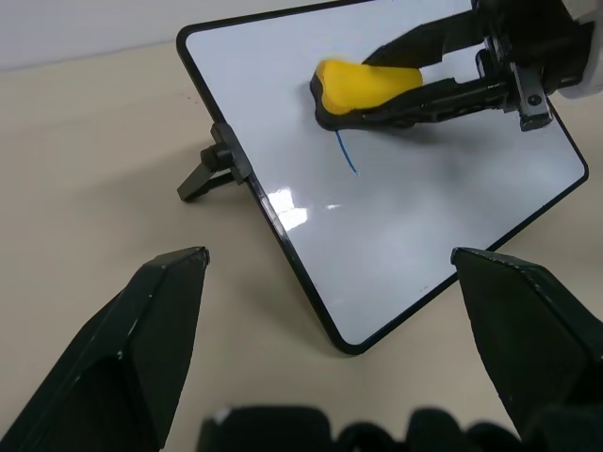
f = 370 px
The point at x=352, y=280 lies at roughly 20cm from the camera.
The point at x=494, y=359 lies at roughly 8cm from the camera.
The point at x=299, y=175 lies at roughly 20cm from the camera.
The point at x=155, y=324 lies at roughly 7cm from the camera.
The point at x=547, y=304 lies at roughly 7cm from the camera.
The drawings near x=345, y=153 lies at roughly 21cm from the camera.
